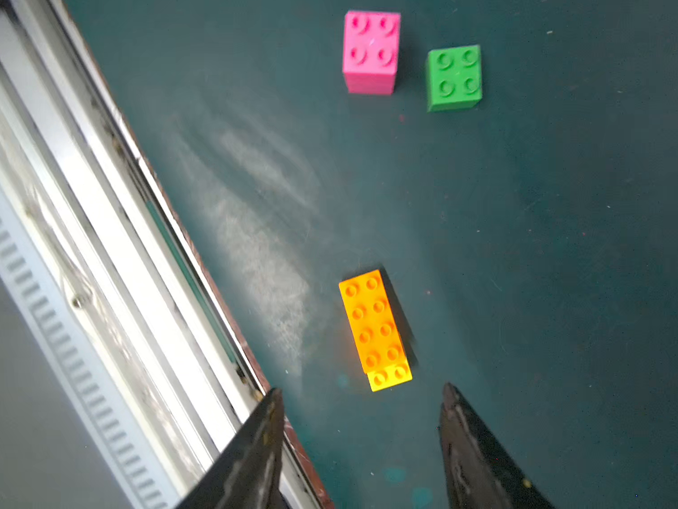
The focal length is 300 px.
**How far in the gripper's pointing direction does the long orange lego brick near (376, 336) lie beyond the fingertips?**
~10.5 centimeters

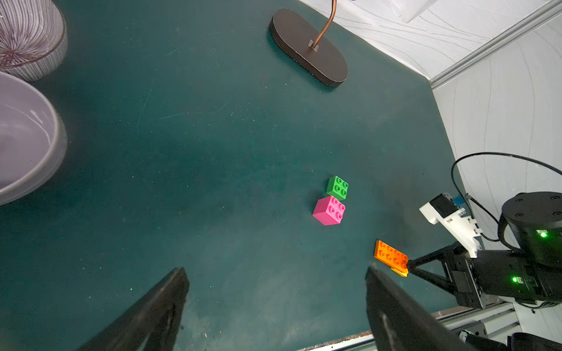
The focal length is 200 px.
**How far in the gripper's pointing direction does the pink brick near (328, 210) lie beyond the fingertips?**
~18.8 centimeters

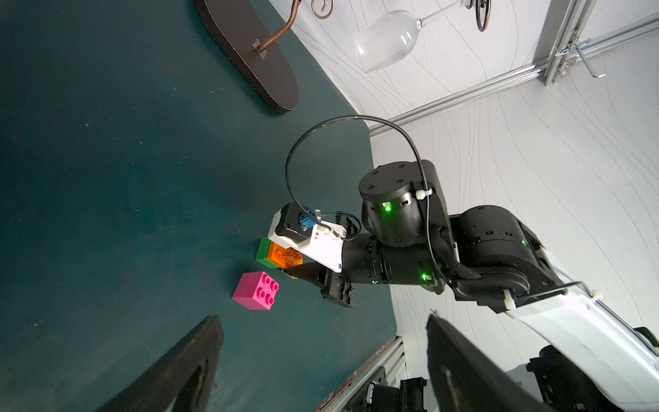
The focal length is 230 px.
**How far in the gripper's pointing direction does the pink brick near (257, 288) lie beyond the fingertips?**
~13.2 centimeters

